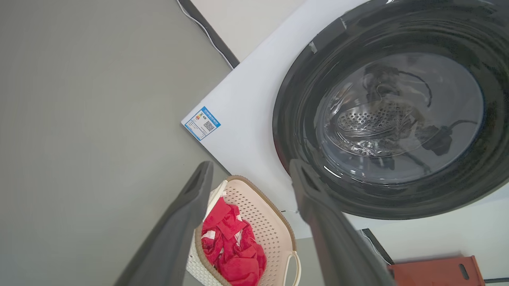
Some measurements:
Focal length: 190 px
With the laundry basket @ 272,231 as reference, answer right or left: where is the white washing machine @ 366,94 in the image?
Right
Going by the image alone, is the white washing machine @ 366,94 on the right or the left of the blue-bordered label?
Right
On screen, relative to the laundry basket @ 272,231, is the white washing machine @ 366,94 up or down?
Up
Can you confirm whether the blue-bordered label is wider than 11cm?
No
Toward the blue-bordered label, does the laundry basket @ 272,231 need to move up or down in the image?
Up
